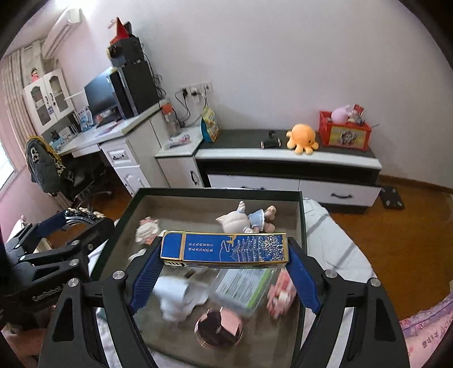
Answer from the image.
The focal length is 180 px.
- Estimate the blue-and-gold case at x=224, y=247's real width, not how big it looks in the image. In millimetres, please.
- About 21 mm
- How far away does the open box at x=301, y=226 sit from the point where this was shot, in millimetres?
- About 203 mm
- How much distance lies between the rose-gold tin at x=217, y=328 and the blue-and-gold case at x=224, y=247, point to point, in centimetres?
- About 9.8 cm
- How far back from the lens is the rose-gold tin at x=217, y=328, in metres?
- About 0.126 m
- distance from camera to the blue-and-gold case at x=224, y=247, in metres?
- About 0.097 m
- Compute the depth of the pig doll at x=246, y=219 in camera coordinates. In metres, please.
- About 0.236 m
